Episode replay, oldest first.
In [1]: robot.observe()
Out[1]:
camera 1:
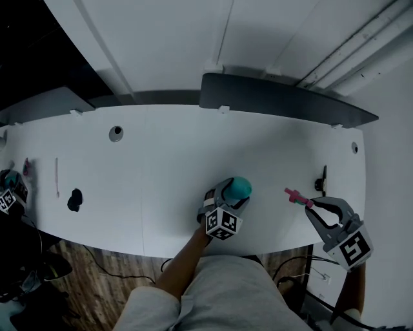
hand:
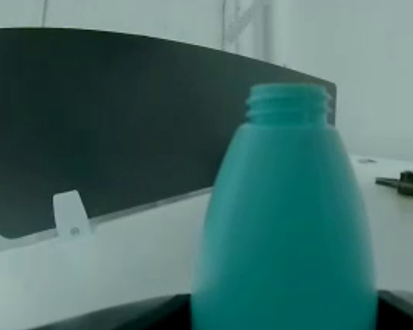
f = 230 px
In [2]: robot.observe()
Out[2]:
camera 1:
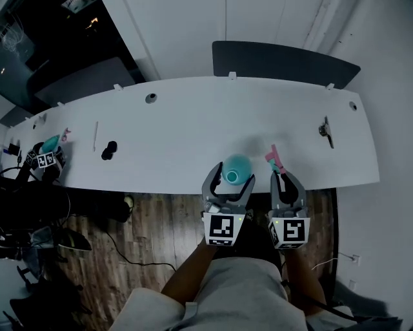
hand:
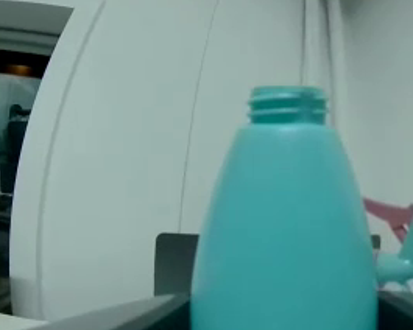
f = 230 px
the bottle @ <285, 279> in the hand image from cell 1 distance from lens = 0.063 metres
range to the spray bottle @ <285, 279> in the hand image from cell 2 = 0.051 metres
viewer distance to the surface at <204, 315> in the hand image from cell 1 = 0.079 metres
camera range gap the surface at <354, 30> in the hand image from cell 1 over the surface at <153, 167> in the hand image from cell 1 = 0.311 metres
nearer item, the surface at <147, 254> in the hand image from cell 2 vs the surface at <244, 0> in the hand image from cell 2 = The surface at <147, 254> in the hand image from cell 2
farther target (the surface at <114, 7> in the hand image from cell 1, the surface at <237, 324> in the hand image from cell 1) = The surface at <114, 7> in the hand image from cell 1
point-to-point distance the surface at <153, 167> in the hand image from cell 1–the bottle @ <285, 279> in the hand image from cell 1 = 0.313 metres
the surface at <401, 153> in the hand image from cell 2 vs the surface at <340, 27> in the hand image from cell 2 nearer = The surface at <401, 153> in the hand image from cell 2
